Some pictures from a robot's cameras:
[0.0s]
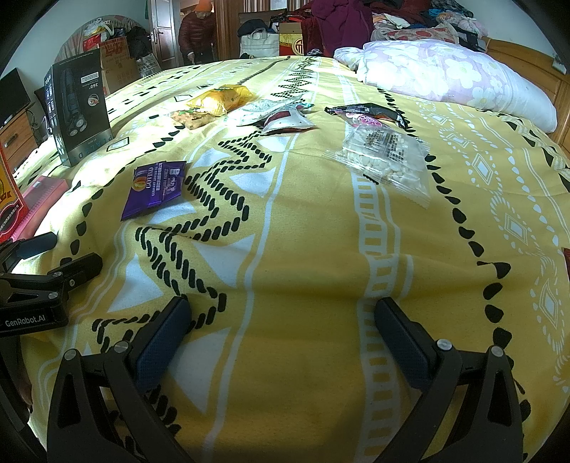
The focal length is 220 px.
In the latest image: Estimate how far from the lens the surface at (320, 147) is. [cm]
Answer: 19.7
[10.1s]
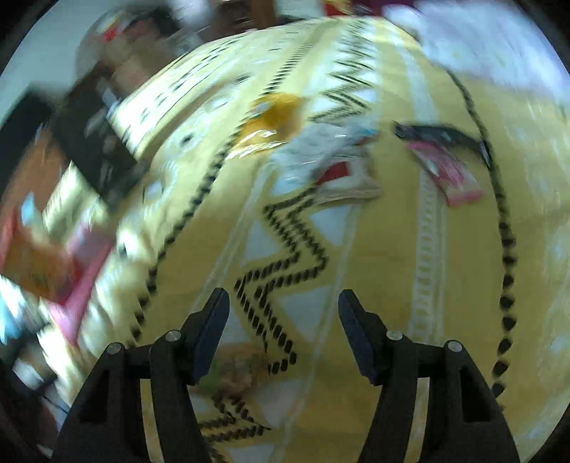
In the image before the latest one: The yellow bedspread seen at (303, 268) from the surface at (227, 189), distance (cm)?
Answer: 8.4
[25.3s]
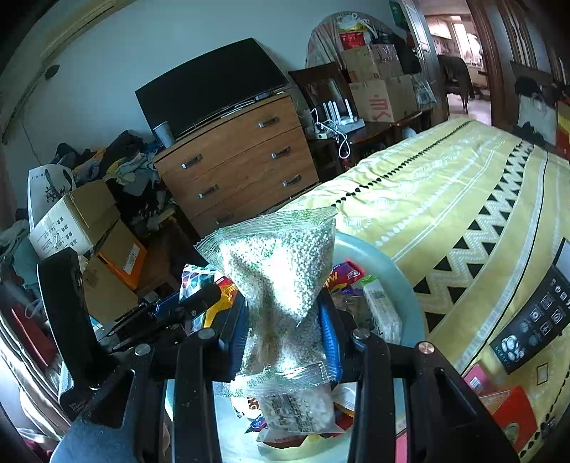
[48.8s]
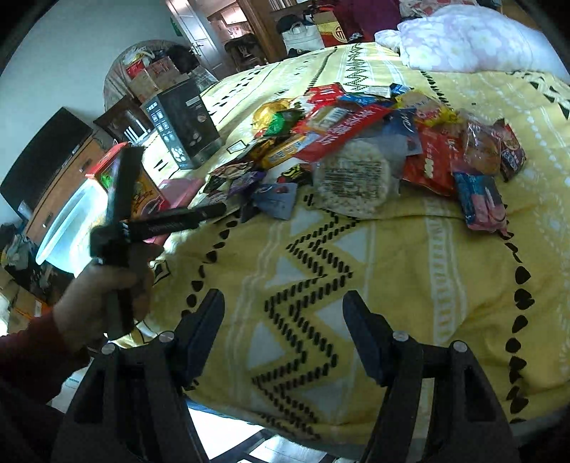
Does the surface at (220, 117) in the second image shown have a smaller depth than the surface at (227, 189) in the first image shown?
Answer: no
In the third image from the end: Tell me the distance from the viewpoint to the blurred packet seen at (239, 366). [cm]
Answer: 14.4
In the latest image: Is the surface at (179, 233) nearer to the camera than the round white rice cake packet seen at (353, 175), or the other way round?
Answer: round white rice cake packet seen at (353, 175)
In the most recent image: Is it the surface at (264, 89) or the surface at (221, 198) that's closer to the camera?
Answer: surface at (221, 198)
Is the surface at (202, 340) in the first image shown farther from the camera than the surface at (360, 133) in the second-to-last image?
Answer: no
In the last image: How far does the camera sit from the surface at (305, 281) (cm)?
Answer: 18.5
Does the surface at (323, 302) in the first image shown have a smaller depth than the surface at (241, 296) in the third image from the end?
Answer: yes
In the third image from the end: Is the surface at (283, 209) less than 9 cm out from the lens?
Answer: no
